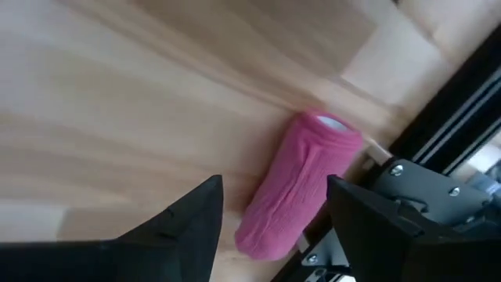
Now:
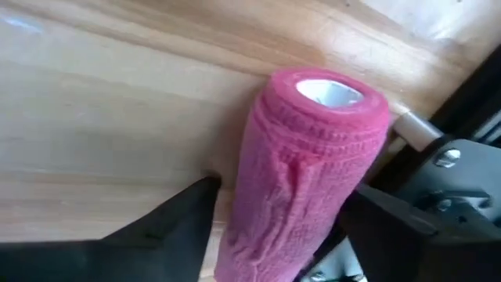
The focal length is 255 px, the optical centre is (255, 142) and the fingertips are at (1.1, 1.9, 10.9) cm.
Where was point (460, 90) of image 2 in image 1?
[404, 132]
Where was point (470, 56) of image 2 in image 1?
[408, 114]
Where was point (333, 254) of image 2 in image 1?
[323, 241]
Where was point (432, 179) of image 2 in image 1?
[389, 185]
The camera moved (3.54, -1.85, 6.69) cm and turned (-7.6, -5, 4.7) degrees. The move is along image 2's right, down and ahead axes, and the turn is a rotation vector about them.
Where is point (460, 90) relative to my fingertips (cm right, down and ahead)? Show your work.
Same point in image 1: (404, 132)
Lens distortion: small
With the camera's turn undone = (404, 132) rotated by (7.6, 5, -4.7) degrees = (436, 82)
Disparity in x = 436 - 460 = -24 px
Pixels from centre = 436 - 255 = 181 px
Depth = (focal length * move right - pixels from centre * move ahead) / disparity = (255 * 3.54 - 181 * 6.69) / (-24) = (902.7 - 1210.89) / (-24) = -308.19 / (-24) = 12.8 cm
Right of the camera = (x - centre x) * depth / focal length = (460 - 255) * 12.8 / 255 = 10.3 cm
Down from the camera = (y - centre y) * depth / focal length = (90 - 142) * 12.8 / 255 = -2.6 cm
From the fingertips = (right, down, depth) - fingertips = (10.3, -2.6, 12.8) - (1.1, 1.9, 10.9) = (9.2, -4.5, 1.9) cm
Is that point where the fingertips would close? no
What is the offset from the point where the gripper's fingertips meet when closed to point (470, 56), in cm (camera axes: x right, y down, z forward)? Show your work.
Same point in image 1: (408, 114)
Lens distortion: small
With the camera's turn undone = (408, 114) rotated by (7.6, 5, -4.7) degrees = (440, 62)
Disparity in x = 440 - 470 = -30 px
Pixels from centre = 440 - 255 = 185 px
Depth = (focal length * move right - pixels from centre * move ahead) / disparity = (255 * 3.54 - 185 * 6.69) / (-30) = (902.7 - 1237.65) / (-30) = -334.95 / (-30) = 11.2 cm
Right of the camera ≈ 9.6 cm
Down from the camera ≈ -3.8 cm
From the fingertips = (right, down, depth) - fingertips = (9.6, -3.8, 11.2) - (1.1, 1.9, 10.9) = (8.5, -5.7, 0.3) cm
Is that point where the fingertips would close? no
